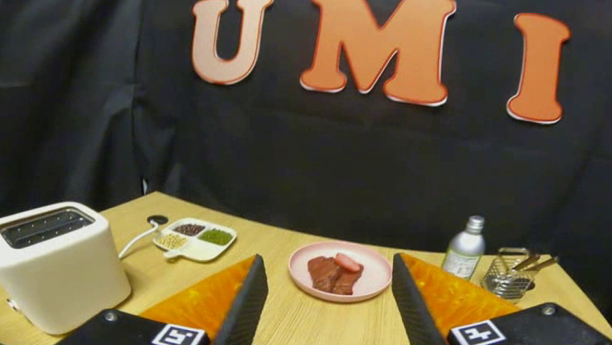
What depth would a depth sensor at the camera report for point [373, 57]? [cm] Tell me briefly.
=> About 67.9 centimetres.
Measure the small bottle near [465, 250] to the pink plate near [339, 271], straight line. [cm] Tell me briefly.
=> Straight line: 22.7 centimetres.
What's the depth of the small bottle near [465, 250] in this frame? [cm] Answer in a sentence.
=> It's 41.4 centimetres away.
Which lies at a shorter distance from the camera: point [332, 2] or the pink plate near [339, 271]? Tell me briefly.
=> the pink plate near [339, 271]
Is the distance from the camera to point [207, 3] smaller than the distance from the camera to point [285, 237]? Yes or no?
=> No.
